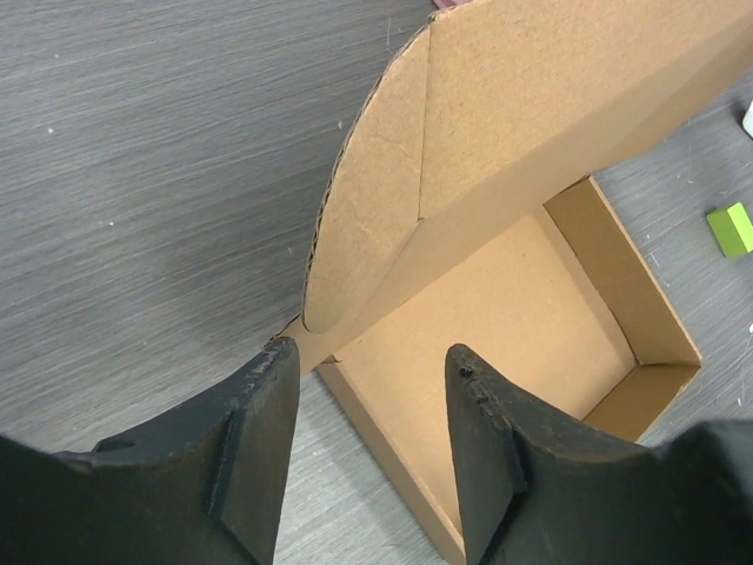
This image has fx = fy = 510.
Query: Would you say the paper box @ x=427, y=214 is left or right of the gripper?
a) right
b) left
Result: a)
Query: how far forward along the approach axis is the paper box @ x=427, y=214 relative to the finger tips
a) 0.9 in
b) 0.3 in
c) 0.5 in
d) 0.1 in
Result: a)
